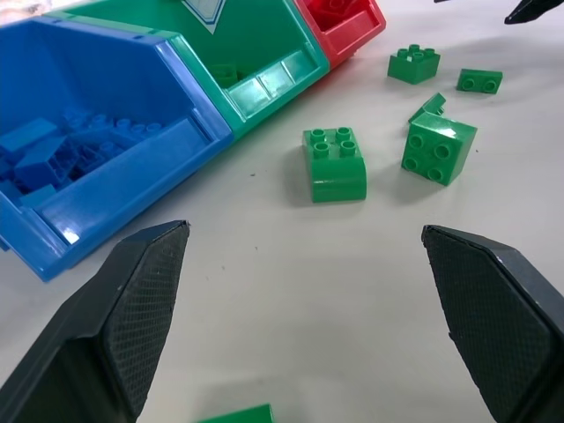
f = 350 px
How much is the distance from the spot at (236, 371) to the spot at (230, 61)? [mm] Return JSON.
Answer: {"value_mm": 270}
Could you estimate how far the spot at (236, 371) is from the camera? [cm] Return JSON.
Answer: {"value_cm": 13.0}
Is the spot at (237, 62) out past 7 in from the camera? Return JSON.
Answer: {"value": true}
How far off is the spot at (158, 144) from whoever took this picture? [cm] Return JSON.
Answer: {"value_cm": 17.6}
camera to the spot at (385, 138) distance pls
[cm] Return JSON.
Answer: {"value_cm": 24.4}
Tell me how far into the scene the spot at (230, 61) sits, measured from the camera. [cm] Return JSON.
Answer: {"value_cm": 31.1}
